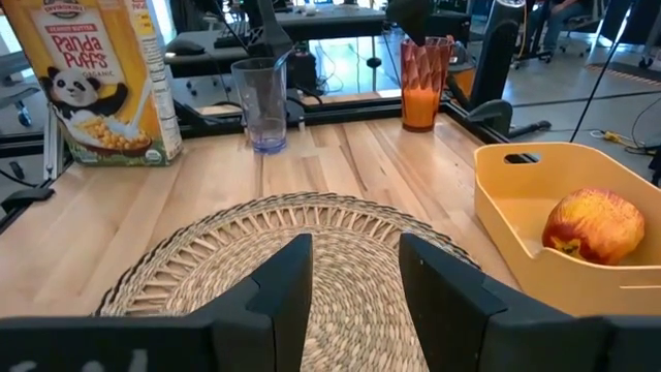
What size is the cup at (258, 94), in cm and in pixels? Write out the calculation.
Physical size ≈ 16.2 cm
Opposite edges: (258, 58), (258, 152)
Size in the image = 152 - 58 = 94 px
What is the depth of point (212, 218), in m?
0.42
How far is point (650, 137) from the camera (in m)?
2.38
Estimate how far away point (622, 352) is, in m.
0.04
